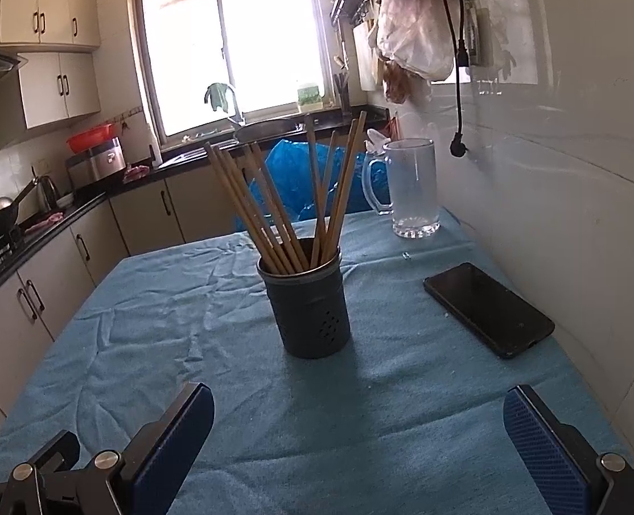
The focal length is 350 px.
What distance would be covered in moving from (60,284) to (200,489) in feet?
4.312

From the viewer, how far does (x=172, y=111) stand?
6.617 ft

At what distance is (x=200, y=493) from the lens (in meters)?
0.223

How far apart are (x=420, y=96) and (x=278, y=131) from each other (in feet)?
2.736

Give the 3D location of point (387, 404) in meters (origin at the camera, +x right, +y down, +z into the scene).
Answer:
(0.059, 0.126, 0.277)

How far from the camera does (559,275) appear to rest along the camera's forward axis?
440 mm

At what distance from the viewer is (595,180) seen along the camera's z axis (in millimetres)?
324

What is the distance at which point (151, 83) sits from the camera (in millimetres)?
1908

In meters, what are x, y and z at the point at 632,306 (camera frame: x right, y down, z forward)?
(0.364, 0.049, 0.279)

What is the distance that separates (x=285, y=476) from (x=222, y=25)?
2.295 metres

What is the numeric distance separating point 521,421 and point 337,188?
28.3 cm

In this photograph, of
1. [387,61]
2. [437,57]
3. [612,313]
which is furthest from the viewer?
[387,61]

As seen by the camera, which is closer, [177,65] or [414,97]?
[414,97]

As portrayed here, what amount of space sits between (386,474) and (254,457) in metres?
0.109

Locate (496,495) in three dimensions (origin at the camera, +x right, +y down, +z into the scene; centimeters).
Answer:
(12.0, 16.5, 17.6)

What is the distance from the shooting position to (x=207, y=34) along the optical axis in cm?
179.8

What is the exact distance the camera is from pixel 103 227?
1515mm

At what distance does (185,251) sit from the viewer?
677 mm

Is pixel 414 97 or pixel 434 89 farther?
pixel 414 97

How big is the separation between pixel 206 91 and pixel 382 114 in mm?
959

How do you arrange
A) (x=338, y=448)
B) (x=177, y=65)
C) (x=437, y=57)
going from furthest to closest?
(x=177, y=65)
(x=437, y=57)
(x=338, y=448)

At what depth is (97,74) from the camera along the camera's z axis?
1.728 meters

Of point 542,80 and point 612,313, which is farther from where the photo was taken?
point 542,80
